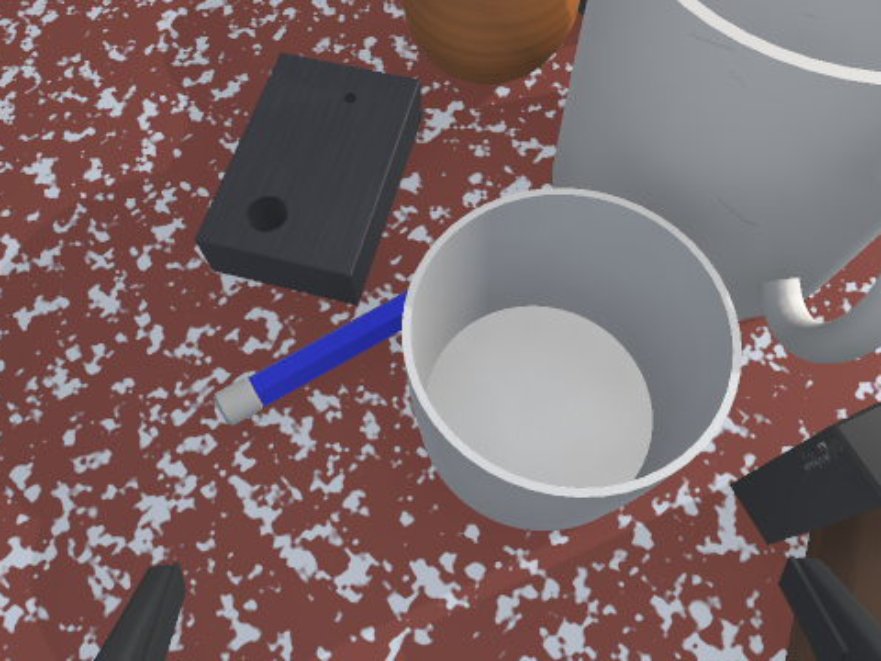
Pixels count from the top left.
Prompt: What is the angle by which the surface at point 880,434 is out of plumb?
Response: 90 degrees

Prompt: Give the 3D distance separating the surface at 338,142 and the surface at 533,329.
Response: 8.2 centimetres

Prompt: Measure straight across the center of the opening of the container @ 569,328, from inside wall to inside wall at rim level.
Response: 6.7 centimetres

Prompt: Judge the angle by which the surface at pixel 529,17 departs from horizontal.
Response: 66 degrees

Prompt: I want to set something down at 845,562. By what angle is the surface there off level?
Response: 90 degrees

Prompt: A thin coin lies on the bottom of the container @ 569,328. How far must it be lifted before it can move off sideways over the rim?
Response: 5.5 centimetres

